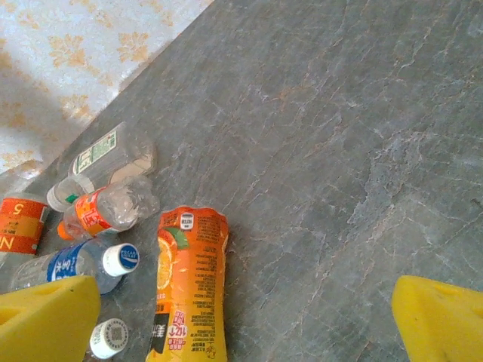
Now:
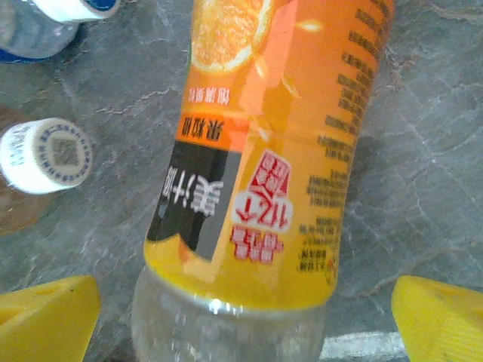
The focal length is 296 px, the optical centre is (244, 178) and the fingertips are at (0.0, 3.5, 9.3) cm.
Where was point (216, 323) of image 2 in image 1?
out of view
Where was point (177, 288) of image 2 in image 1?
out of view
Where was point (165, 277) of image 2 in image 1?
out of view
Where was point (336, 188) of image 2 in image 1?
[205, 318]
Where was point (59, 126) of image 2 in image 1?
[114, 321]
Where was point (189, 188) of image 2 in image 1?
[156, 330]
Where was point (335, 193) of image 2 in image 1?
[205, 320]
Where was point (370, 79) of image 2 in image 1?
[210, 277]
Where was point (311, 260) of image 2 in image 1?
[197, 346]
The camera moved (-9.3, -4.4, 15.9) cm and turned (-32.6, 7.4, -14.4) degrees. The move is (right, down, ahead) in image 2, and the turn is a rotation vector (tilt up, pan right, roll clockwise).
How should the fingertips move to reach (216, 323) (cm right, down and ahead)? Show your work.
Same point in image 1: out of view, so can't triangulate
Depth: about 7.4 cm
Right of the camera = (x - centre x) * depth / focal length = (216 - 244) * 7.4 / 296 = -0.7 cm
Down from the camera = (y - centre y) * depth / focal length = (323 - 178) * 7.4 / 296 = 3.6 cm
Offset = (right, down, depth) - fingertips = (-0.7, 3.6, 7.4) - (0.0, 3.5, 9.3) = (-0.7, 0.1, -1.9) cm
Would the fingertips close on that exact spot? yes
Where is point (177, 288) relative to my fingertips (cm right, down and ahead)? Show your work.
Same point in image 1: out of view, so can't triangulate
Depth: about 7.5 cm
Right of the camera = (x - centre x) * depth / focal length = (177 - 244) * 7.5 / 296 = -1.7 cm
Down from the camera = (y - centre y) * depth / focal length = (288 - 178) * 7.5 / 296 = 2.8 cm
Offset = (right, down, depth) - fingertips = (-1.7, 2.8, 7.5) - (0.0, 3.5, 9.3) = (-1.7, -0.7, -1.8) cm
Would the fingertips close on that exact spot? maybe
